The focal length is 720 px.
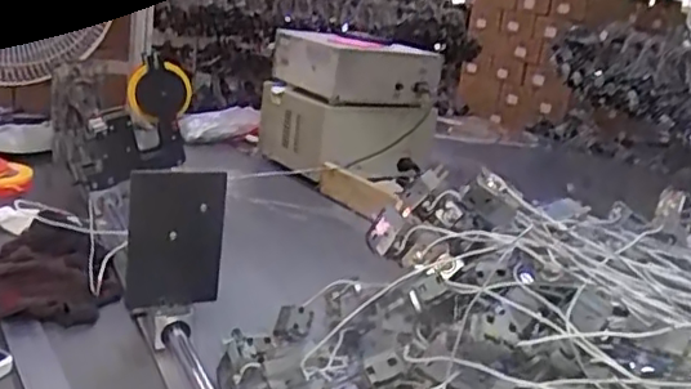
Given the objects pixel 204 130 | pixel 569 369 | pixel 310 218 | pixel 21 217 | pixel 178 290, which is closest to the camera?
pixel 569 369

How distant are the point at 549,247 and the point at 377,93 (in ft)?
3.085

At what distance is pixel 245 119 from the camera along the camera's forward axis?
1.778m

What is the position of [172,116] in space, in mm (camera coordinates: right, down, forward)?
(-270, -122, 1124)

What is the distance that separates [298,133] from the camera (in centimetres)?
152.7

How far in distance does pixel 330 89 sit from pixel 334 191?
20.9 cm

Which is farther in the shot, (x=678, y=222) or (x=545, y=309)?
(x=678, y=222)

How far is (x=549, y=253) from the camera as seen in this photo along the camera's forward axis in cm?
58.3

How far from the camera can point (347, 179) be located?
54.91 inches

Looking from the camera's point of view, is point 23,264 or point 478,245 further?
point 23,264

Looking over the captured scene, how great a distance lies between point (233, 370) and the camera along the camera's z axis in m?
0.717

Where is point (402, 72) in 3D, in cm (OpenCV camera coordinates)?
(11.9, -25.3, 149.7)

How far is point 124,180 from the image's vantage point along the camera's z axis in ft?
3.625

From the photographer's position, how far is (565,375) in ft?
1.840

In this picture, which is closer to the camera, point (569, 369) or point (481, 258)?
point (569, 369)

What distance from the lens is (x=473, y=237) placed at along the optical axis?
0.663 m

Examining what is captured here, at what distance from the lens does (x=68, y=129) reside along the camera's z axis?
1.339m

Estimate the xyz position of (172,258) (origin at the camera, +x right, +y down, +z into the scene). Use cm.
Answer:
(-18.0, 6.6, 74.9)

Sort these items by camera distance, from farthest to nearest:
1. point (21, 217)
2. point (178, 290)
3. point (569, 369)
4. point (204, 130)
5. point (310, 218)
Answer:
point (204, 130) > point (310, 218) > point (21, 217) > point (178, 290) > point (569, 369)

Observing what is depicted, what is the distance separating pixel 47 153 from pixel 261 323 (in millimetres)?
644

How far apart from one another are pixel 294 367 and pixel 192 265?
0.173 metres

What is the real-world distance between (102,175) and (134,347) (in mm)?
414

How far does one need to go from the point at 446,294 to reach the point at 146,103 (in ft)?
2.115
